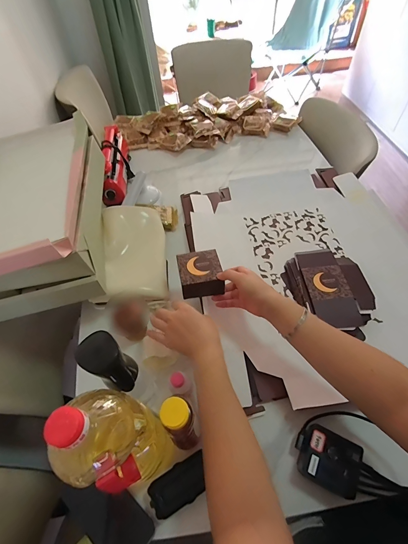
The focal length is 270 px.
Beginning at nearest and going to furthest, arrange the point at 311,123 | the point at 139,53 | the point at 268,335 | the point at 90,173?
the point at 268,335, the point at 90,173, the point at 311,123, the point at 139,53

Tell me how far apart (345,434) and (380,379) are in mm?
186

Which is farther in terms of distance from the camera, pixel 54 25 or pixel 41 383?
pixel 54 25

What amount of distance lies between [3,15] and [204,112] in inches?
28.01

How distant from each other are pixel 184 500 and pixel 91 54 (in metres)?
1.988

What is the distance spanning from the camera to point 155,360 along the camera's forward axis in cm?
55.1

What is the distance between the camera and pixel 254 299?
47.5 cm

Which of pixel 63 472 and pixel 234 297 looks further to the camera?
pixel 234 297

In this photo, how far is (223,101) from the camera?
3.715 ft

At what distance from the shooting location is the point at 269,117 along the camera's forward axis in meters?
1.049

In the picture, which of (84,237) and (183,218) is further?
(183,218)

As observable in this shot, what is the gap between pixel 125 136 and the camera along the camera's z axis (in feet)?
3.393

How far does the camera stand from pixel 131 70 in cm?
154.9

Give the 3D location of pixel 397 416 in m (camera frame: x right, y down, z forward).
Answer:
(0.238, 0.178, 0.336)

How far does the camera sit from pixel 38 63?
3.547 feet

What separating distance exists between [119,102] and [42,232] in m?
1.191

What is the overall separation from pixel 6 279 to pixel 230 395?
46.9cm

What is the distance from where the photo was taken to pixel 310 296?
0.564m

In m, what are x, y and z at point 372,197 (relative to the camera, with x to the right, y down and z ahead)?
(0.449, -0.198, 0.729)

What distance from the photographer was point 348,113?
0.888m

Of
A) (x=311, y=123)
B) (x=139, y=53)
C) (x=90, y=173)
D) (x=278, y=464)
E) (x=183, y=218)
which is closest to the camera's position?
(x=278, y=464)

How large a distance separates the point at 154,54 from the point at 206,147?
1037 millimetres

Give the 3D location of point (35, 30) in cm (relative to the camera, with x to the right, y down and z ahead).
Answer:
(-67.9, -97.1, 110.1)
